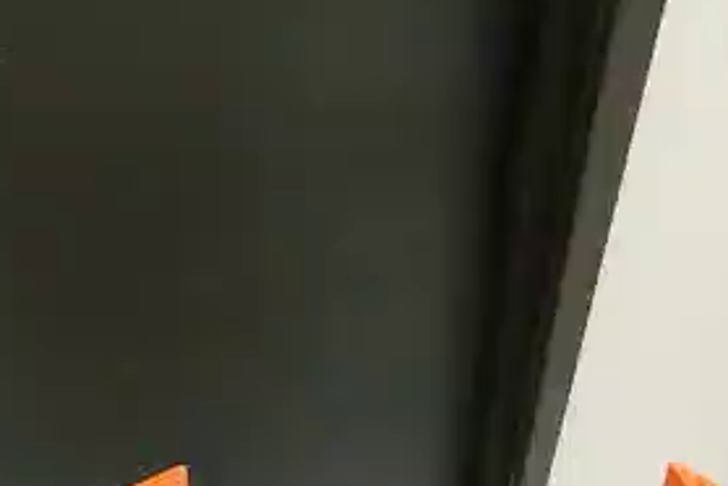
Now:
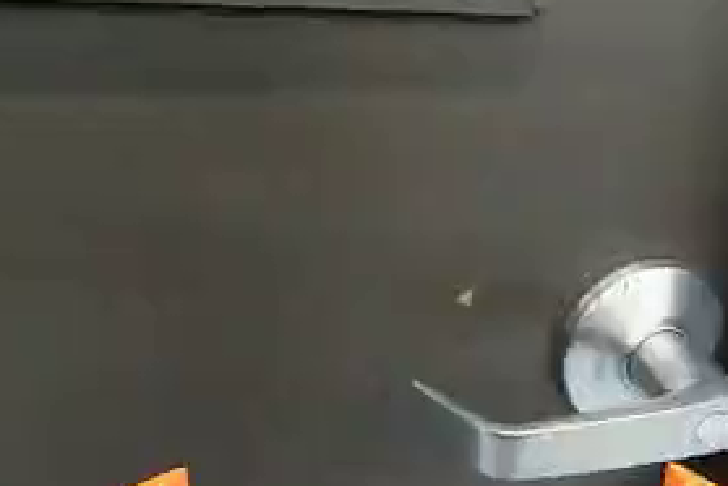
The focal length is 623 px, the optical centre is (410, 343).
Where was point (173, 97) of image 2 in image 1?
out of view
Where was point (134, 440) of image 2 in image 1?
out of view
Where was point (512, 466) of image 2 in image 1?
out of view
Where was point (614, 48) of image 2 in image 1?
out of view
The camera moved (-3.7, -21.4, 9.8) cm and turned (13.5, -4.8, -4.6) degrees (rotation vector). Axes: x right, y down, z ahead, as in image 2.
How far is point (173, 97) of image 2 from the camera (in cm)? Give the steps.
In image 1: out of view, so can't triangulate
Depth ≈ 21.2 cm
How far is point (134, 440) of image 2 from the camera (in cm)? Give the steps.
In image 1: out of view, so can't triangulate
Depth ≈ 26.5 cm
